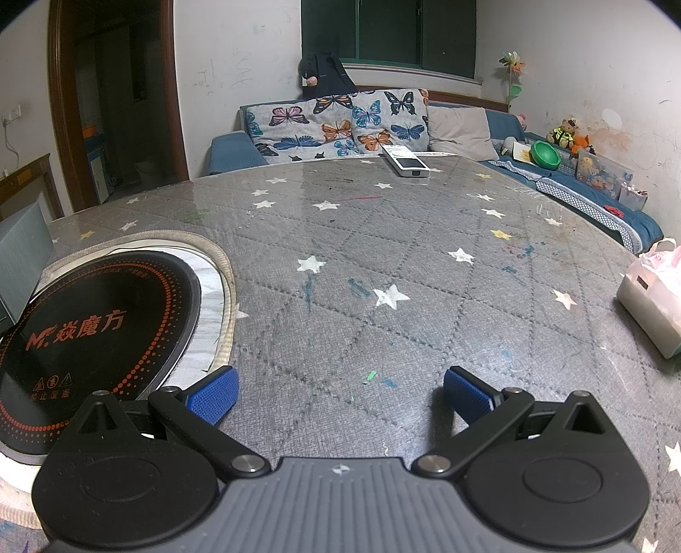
**Question:** How far into the scene is the white remote control located at (404,161), counting from the camera? Use feet.
**Answer:** 1.5

**Question:** How much distance separates the camera from the black induction hob located at (94,332)? Use feet.
**Answer:** 0.6

**Question:** Compare the butterfly throw located at (344,126) with point (391,25): which one is closer to the camera?
**Answer:** butterfly throw located at (344,126)

**Question:** Along the viewing direction, how far away is point (126,67)? Use feet.
**Answer:** 7.2

**Question:** What is the depth value of point (243,361)? Use feet.
**Answer:** 0.5

**Question:** How far would I have to move to get from point (89,168) to point (243,361) in a straight line? Use feet.
**Answer:** 8.6

**Question:** What depth would a depth sensor at the camera report for point (89,168)? Use feet.
**Answer:** 5.6

